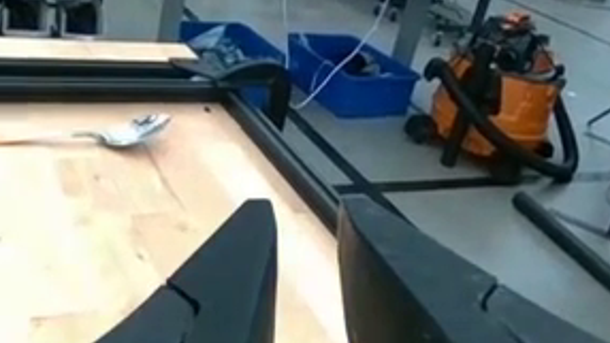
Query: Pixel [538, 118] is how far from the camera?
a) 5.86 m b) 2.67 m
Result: b) 2.67 m
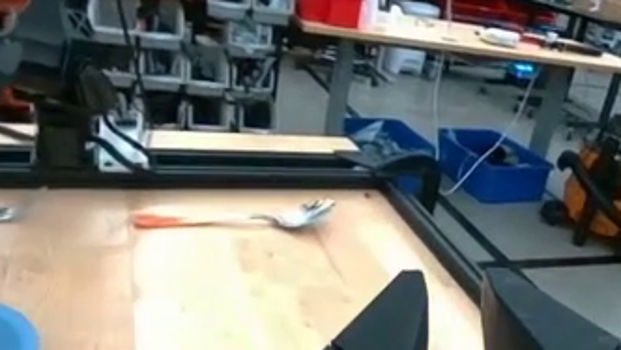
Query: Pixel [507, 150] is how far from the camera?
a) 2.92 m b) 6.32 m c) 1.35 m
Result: a) 2.92 m
